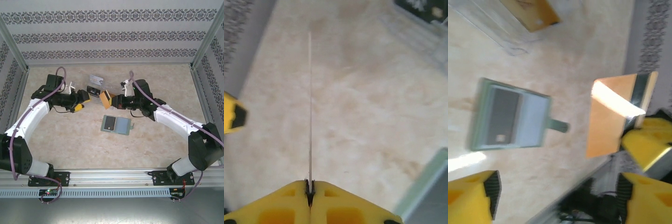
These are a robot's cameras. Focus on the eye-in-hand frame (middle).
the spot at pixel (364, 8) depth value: 37.4cm
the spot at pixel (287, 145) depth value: 42.2cm
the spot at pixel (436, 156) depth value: 25.2cm
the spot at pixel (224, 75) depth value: 63.3cm
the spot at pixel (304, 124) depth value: 40.4cm
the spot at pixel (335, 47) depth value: 39.8cm
